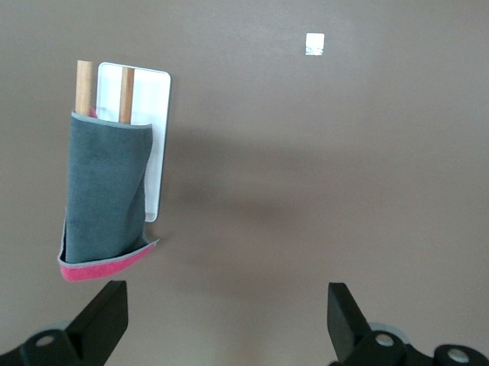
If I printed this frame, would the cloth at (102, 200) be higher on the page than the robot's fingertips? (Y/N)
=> Y.
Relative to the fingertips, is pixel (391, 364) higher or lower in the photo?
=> Lower.
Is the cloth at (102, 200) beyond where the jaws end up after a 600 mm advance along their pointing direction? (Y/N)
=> N.
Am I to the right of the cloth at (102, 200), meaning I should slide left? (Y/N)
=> Y.
